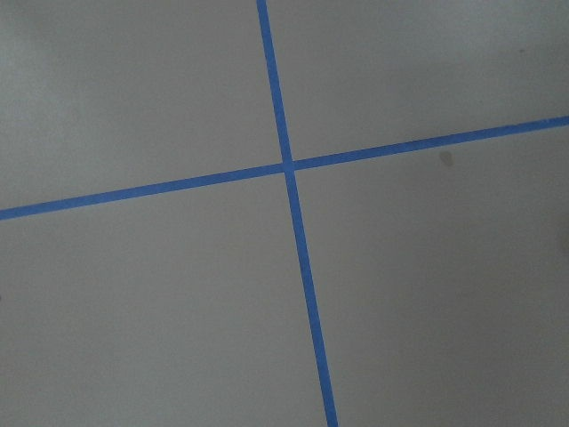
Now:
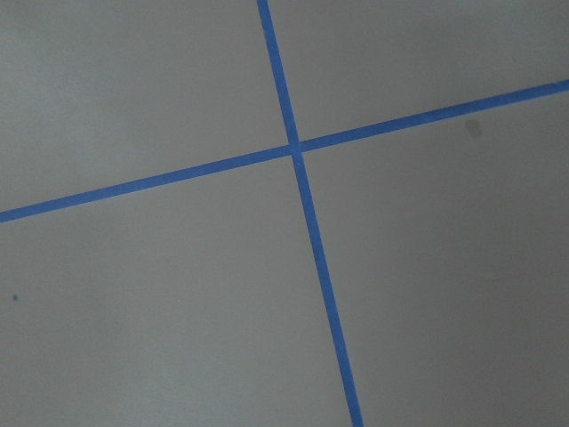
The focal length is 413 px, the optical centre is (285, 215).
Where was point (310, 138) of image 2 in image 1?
[302, 158]
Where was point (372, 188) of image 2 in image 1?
[357, 206]
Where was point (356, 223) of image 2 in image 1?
[340, 238]
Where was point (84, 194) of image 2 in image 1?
[82, 197]
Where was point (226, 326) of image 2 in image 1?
[213, 331]
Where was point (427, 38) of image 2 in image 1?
[408, 79]
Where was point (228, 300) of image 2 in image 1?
[216, 306]
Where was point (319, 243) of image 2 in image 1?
[306, 255]
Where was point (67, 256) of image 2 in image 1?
[59, 257]
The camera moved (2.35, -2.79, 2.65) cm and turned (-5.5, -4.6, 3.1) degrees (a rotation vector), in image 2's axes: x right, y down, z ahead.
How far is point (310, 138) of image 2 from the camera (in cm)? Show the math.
Match in image 1: (302, 158)
Lens distortion: small
Without the rotation = (302, 158) rotated by (5.5, 4.6, -3.1) degrees = (332, 115)
Parallax in y = 115 − 138 = -23 px
Pixels from centre = 115 − 215 = -100 px
Depth = (focal length × move down − pixels from centre × move ahead) / parallax = (413 × (-2.79) − (-100) × 2.65) / (-23) = (-1152.27 − (-265)) / (-23) = -887.27 / (-23) = 38.6 cm
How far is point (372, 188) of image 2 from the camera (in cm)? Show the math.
Match in image 1: (357, 206)
Lens distortion: small
Without the rotation = (357, 206) rotated by (5.5, 4.6, -3.1) degrees = (391, 161)
Parallax in y = 161 − 188 = -27 px
Pixels from centre = 161 − 215 = -54 px
Depth = (focal length × move down − pixels from centre × move ahead) / parallax = (413 × (-2.79) − (-54) × 2.65) / (-27) = (-1152.27 − (-143.1)) / (-27) = -1009.17 / (-27) = 37.4 cm
